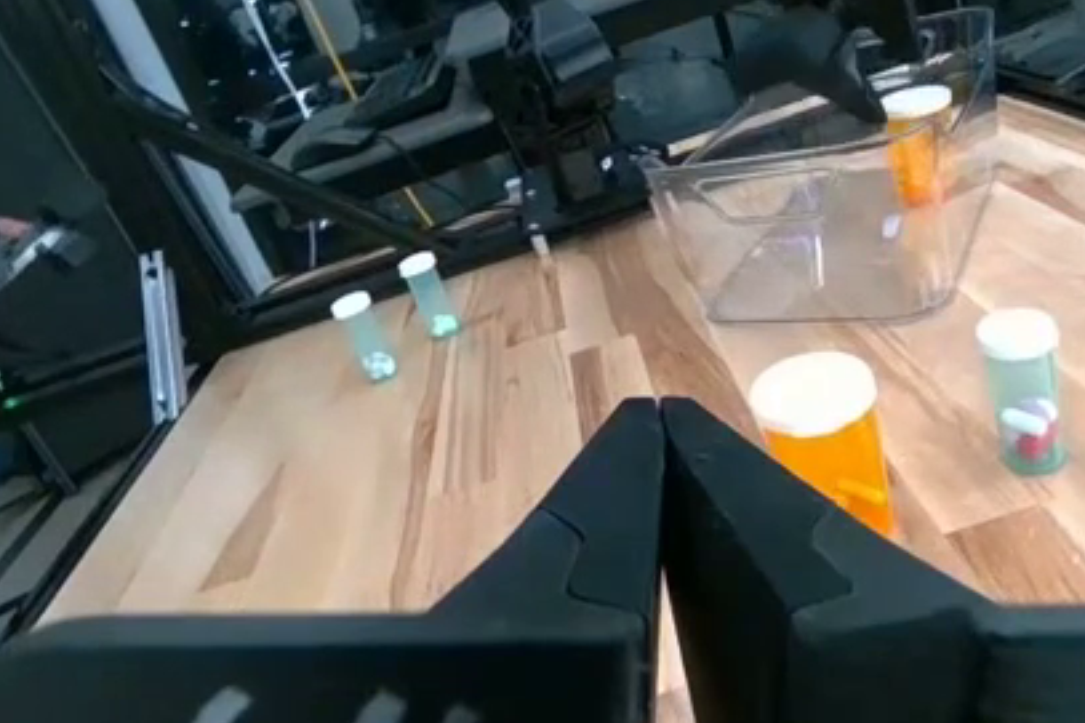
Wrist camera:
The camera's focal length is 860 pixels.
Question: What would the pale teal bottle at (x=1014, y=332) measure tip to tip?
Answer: Around 66 mm long.

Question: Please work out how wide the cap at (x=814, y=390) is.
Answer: 46 mm, roughly.

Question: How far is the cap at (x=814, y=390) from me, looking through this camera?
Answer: Maybe 319 mm.

